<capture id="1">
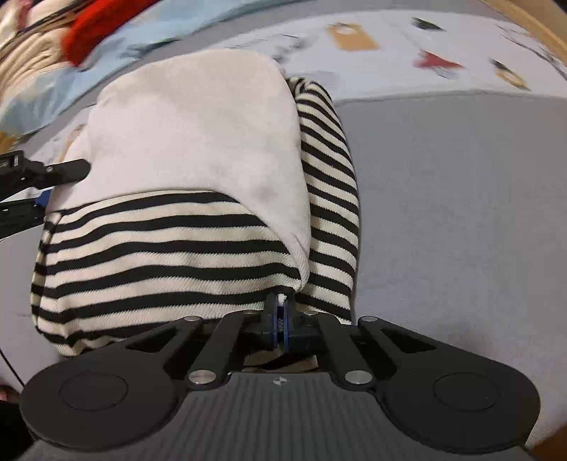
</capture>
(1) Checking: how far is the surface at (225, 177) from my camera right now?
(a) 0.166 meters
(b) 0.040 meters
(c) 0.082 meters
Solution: a
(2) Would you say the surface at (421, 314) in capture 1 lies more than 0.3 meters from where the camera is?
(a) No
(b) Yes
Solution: a
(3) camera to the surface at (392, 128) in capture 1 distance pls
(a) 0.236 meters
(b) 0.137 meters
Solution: a
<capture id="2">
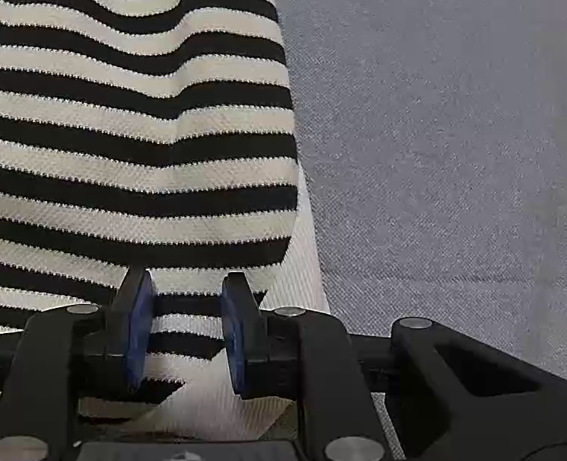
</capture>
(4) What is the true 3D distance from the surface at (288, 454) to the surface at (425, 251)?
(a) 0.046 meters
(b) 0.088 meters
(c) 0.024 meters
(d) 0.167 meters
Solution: d
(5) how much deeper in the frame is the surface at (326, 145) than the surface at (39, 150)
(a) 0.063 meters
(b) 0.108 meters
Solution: a
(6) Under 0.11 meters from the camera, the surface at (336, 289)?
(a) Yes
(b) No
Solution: b
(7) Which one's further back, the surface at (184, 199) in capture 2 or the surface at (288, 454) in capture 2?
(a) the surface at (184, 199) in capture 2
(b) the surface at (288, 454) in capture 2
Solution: a
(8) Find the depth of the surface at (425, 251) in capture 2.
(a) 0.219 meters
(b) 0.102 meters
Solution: a
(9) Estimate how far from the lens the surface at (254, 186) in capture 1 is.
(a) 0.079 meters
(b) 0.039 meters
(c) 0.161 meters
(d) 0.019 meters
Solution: c
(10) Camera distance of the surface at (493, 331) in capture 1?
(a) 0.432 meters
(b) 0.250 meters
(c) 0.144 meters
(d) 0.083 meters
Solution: c
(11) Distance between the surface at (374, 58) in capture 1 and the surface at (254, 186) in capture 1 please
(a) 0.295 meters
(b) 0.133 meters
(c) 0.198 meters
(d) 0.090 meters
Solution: a
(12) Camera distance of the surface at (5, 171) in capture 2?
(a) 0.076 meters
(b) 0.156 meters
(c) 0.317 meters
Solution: b
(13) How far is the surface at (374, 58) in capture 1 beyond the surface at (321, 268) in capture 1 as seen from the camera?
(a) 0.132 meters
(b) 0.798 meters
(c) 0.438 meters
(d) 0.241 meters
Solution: a
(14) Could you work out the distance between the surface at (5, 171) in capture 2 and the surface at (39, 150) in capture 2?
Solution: 0.012 meters.
